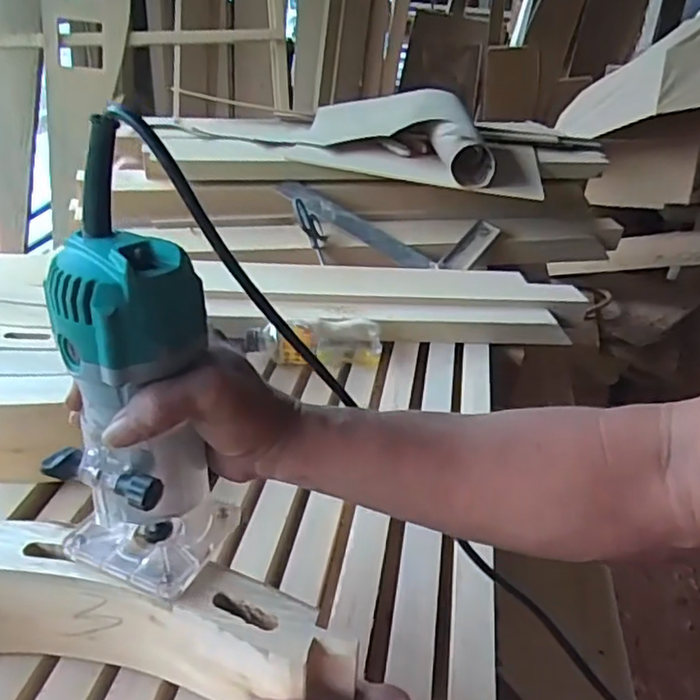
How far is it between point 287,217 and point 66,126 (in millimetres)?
1025

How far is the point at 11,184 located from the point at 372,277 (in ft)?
5.380

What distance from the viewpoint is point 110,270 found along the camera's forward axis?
1.049 ft

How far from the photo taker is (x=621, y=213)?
5.462ft

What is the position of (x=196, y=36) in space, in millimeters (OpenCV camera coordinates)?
(-422, -864, 1765)

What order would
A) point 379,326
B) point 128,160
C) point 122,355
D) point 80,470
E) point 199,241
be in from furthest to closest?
point 128,160 > point 199,241 > point 379,326 > point 80,470 > point 122,355

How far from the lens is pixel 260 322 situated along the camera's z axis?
0.815 metres

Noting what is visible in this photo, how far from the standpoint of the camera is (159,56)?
1906 mm

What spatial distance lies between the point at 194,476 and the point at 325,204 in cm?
72.7

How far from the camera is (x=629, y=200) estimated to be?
1.612 metres

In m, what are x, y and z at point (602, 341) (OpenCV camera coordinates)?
(0.648, -0.022, 1.642)

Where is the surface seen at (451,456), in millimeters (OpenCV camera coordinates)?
(61, 64, 383)

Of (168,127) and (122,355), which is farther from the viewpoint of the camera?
(168,127)

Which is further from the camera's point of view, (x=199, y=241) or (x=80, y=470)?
(x=199, y=241)

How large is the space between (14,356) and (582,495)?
51.7 cm

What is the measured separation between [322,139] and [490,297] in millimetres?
462

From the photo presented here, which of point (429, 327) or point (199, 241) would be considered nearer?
point (429, 327)

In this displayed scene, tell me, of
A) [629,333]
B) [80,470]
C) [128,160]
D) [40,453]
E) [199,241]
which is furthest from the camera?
[629,333]

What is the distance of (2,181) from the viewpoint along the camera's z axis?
201.7cm

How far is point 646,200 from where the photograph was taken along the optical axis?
5.352 ft

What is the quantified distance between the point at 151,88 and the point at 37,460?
1.821 metres

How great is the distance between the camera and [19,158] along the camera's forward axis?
2001mm

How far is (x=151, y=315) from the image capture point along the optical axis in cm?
33.1
